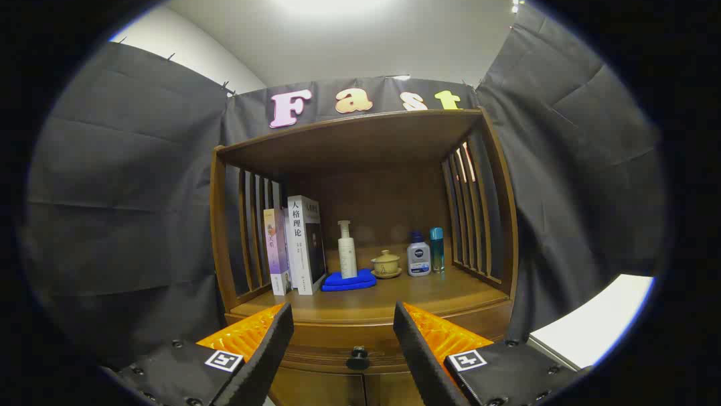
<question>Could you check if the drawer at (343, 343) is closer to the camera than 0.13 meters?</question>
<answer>nope</answer>
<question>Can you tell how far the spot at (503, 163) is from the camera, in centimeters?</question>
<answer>31.5</answer>
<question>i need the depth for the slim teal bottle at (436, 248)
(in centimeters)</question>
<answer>56.0</answer>
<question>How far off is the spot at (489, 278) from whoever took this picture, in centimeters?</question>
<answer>37.6</answer>
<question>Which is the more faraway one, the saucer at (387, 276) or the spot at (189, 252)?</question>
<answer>spot at (189, 252)</answer>
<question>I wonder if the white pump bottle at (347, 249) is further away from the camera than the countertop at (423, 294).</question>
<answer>yep</answer>
